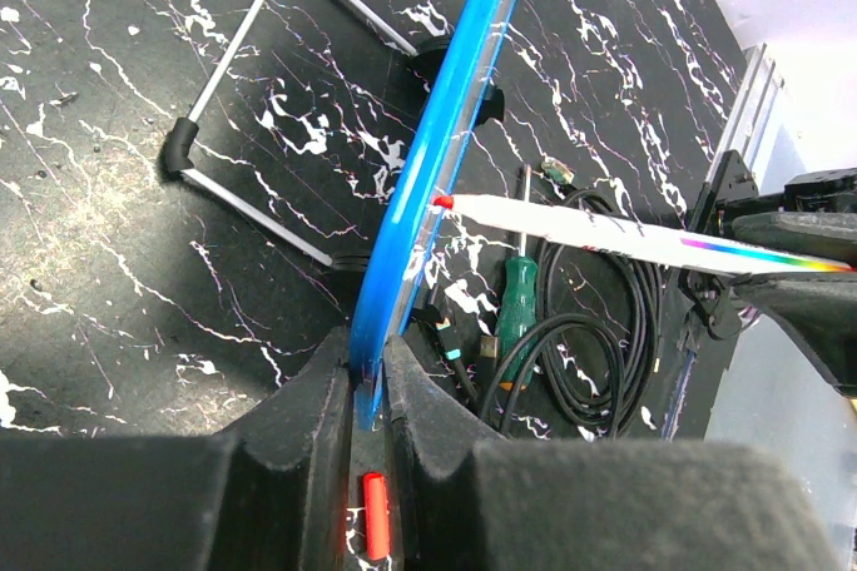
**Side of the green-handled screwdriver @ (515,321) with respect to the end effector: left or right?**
right

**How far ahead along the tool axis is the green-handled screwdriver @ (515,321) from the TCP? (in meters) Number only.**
0.119

